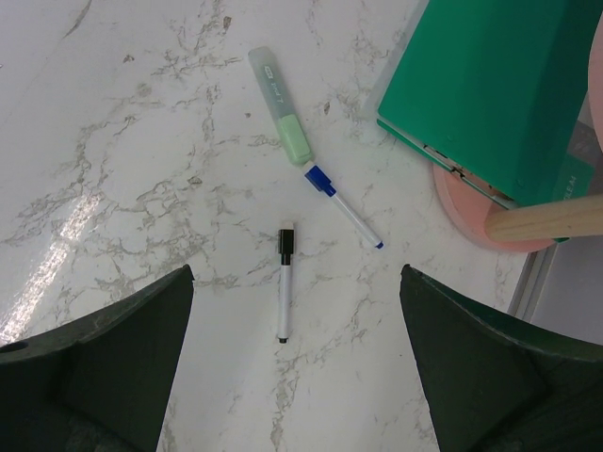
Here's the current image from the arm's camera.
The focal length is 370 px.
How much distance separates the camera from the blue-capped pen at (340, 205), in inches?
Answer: Somewhere near 14.4 in.
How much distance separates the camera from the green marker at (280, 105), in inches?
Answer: Somewhere near 13.9 in.
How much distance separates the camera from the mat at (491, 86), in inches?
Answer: Somewhere near 14.5 in.
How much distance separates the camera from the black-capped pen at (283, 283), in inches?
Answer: Somewhere near 13.6 in.
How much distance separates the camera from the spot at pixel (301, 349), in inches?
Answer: Somewhere near 13.6 in.
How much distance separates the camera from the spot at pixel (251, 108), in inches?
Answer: Somewhere near 14.1 in.
